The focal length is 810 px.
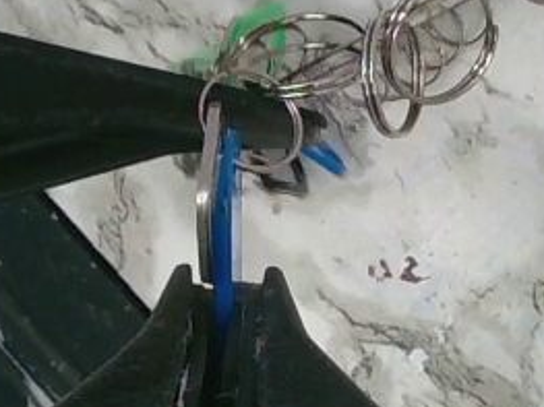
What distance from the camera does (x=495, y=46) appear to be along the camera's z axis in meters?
0.266

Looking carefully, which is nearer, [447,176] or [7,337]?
[447,176]

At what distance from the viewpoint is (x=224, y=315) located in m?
0.116

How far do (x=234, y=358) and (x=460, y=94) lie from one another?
195 millimetres

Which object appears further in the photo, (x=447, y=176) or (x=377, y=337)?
(x=377, y=337)

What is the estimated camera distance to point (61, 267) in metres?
0.336

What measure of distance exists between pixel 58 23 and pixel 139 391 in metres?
0.246

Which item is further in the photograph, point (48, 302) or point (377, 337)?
point (48, 302)

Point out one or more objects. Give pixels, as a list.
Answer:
- blue key (226, 220)

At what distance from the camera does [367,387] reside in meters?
0.312

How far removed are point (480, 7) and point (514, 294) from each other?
0.330 feet

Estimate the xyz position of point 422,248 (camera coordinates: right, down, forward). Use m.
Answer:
(0.054, 0.016, 0.291)

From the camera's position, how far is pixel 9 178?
0.153m

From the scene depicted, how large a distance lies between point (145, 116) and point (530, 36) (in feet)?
0.577

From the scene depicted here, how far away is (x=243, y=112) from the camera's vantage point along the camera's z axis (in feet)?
0.448

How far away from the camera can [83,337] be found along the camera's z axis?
342mm

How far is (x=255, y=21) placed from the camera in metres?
0.285

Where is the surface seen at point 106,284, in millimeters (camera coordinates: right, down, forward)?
(-67, 33, 333)
